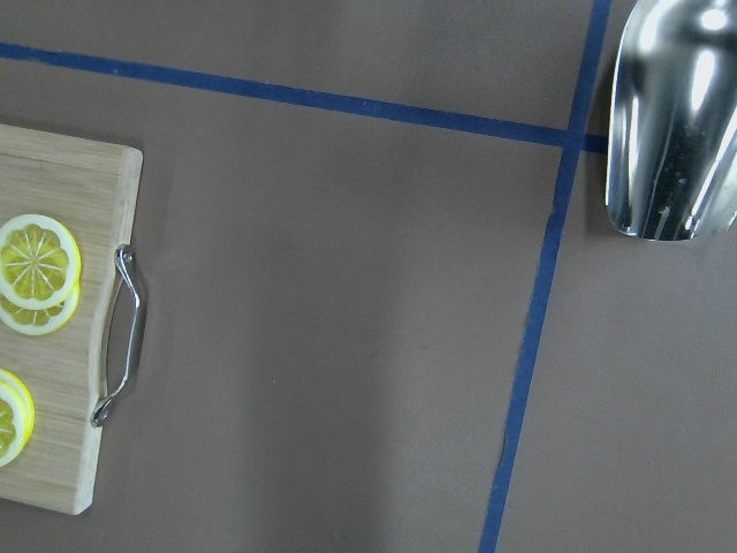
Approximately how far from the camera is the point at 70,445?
1.112ft

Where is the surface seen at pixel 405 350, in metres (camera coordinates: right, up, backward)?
(0.022, -0.047, -0.330)

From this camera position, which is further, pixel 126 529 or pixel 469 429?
pixel 126 529

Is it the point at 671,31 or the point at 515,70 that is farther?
the point at 515,70

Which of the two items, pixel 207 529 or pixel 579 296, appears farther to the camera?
pixel 207 529

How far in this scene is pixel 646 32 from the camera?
275 millimetres

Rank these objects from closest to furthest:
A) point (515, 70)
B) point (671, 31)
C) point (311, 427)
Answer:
point (671, 31)
point (515, 70)
point (311, 427)

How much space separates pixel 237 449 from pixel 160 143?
20.2 cm

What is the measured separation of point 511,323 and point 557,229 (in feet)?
0.20

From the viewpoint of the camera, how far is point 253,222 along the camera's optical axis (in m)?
0.34

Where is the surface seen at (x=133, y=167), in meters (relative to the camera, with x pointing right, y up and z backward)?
(-0.147, 0.066, -0.330)

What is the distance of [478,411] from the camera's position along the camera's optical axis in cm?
32.7

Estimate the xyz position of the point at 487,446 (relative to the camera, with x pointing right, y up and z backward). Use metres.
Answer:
(0.072, -0.106, -0.328)

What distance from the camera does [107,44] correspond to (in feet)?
1.11

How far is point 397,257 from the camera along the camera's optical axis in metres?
0.33

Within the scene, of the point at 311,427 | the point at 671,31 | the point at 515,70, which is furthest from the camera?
the point at 311,427

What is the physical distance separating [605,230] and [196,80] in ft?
0.87

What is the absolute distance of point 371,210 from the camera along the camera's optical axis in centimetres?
32.7

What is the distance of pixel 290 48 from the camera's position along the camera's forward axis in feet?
1.07

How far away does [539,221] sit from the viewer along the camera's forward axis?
31.6 cm

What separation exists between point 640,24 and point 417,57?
0.12 metres

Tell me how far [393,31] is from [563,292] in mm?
186

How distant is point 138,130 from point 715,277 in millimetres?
361
